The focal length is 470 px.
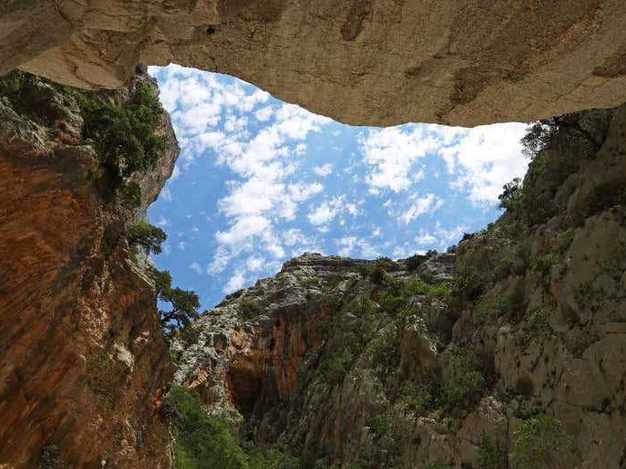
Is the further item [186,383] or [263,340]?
[263,340]

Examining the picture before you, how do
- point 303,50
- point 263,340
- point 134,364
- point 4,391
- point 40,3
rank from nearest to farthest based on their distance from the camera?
point 40,3 → point 303,50 → point 4,391 → point 134,364 → point 263,340

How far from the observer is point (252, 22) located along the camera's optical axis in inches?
191

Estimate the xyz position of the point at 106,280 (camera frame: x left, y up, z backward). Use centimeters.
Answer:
(826, -184, -1896)

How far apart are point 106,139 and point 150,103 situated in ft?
25.9

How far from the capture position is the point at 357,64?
538 centimetres

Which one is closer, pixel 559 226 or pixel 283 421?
pixel 559 226

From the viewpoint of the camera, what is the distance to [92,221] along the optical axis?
58.2 feet

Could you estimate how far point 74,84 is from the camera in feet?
18.5

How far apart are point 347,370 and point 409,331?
33.2ft

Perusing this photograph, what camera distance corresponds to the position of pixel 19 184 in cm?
1535

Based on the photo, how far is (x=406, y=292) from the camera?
39.4 meters

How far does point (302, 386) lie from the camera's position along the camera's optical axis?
4465 cm

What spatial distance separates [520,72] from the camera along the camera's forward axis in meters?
5.44

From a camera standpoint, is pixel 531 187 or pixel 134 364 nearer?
pixel 134 364

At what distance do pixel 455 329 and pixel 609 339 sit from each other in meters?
10.8

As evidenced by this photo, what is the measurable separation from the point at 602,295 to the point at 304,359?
125ft

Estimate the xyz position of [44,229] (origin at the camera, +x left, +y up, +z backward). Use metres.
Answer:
(9.21, 0.15, -16.26)

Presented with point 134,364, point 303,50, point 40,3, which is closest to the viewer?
point 40,3

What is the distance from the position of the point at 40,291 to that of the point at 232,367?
114 feet

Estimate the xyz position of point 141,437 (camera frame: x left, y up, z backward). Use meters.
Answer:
(7.13, -8.45, -19.74)

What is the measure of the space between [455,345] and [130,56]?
22.3 meters

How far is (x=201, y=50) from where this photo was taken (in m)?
5.25
